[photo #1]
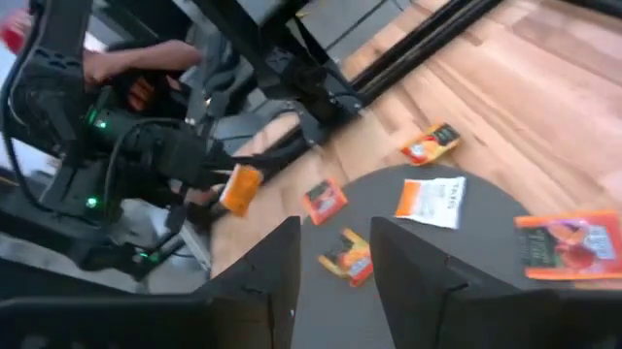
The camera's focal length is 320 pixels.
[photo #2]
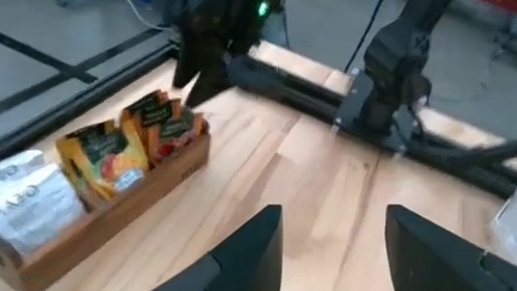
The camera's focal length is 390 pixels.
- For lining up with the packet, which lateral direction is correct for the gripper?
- Left.
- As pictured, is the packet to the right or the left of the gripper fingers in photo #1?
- Right.
